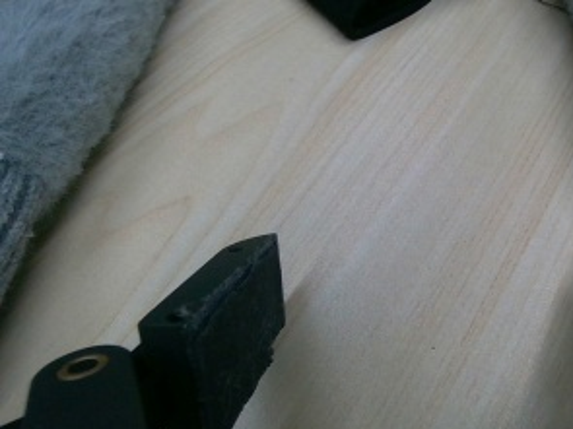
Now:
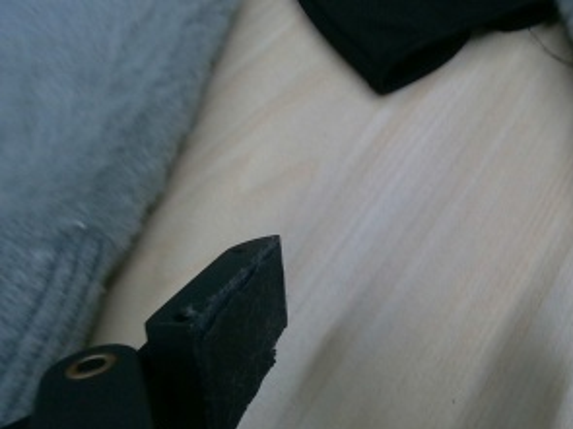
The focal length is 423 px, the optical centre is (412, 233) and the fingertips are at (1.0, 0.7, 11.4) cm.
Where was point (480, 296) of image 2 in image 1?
[461, 236]
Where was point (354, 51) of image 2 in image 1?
out of view
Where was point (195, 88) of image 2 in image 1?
[144, 25]
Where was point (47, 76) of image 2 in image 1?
out of view
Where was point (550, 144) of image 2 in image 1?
[534, 83]
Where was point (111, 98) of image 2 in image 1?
[40, 22]
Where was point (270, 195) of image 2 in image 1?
[231, 139]
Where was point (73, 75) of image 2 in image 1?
out of view
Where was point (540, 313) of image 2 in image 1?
[528, 252]
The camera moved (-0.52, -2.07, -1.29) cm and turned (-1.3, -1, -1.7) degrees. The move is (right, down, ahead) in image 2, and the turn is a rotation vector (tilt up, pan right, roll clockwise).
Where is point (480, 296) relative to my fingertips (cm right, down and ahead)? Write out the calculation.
Same point in image 1: (461, 236)
Lens distortion: small
With the camera's turn undone = (461, 236) rotated by (1.3, 1, 1.7) degrees = (469, 228)
Parallax in y = 228 - 296 = -68 px
Pixels from centre = 228 - 233 = -5 px
Depth = (focal length × move down - pixels from centre × move ahead) / parallax = (423 × (-2.07) - (-5) × (-1.29)) / (-68) = (-875.61 - 6.45) / (-68) = -882.06 / (-68) = 13.0 cm
Right of the camera = (x - centre x) × depth / focal length = (480 - 412) × 13.0 / 423 = 2.1 cm
Down from the camera = (y - centre y) × depth / focal length = (296 - 233) × 13.0 / 423 = 1.9 cm
Offset = (right, down, depth) - fingertips = (2.1, 1.9, 13.0) - (1.0, 0.7, 11.4) = (1.1, 1.2, 1.6) cm
Would the fingertips close on that exact spot? maybe
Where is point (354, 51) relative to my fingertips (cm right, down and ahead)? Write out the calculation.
Same point in image 1: out of view, so can't triangulate
Estimated depth ≈ 16.5 cm
Right of the camera = (x - centre x) × depth / focal length = (354 - 412) × 16.5 / 423 = -2.3 cm
Down from the camera = (y - centre y) × depth / focal length = (51 - 233) × 16.5 / 423 = -7.1 cm
Offset = (right, down, depth) - fingertips = (-2.3, -7.1, 16.5) - (1.0, 0.7, 11.4) = (-3.3, -7.8, 5.1) cm
Would the fingertips close on that exact spot? no
